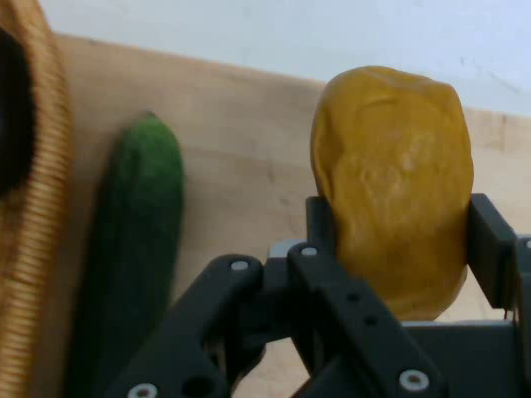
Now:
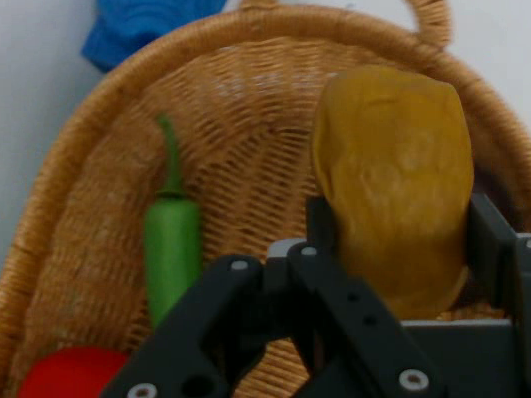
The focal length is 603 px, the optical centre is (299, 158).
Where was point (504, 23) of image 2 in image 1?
out of view
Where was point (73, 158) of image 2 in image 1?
out of view
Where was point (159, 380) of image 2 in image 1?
on the gripper
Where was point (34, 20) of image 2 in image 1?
out of view
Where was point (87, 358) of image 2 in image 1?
out of view
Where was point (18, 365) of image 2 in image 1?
out of view
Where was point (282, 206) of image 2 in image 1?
out of view
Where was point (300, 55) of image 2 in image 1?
out of view
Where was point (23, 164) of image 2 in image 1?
out of view
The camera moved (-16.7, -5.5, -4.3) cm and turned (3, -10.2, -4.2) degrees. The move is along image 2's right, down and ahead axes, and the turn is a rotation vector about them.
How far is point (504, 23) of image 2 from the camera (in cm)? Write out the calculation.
Same point in image 1: out of view, so can't triangulate
Depth ≈ 40.0 cm
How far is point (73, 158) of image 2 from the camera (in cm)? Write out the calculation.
Same point in image 1: out of view, so can't triangulate
Depth ≈ 31.9 cm
